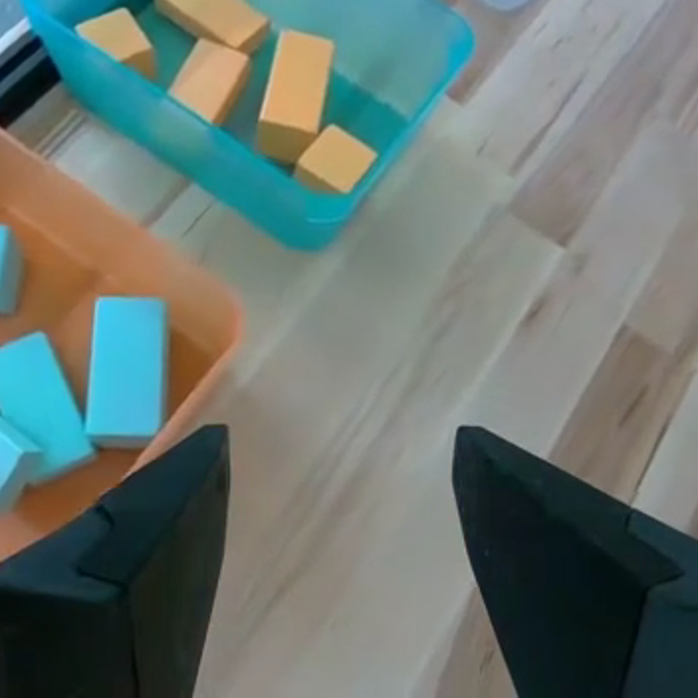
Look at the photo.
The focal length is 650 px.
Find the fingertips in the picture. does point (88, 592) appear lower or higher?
lower
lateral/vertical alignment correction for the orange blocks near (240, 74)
left by 3.9 cm, up by 7.5 cm
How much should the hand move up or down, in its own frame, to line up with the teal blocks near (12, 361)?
down by 4.4 cm
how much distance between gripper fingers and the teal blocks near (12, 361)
21.1 cm
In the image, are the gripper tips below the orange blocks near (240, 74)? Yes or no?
yes
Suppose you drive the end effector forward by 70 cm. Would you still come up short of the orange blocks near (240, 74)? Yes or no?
no
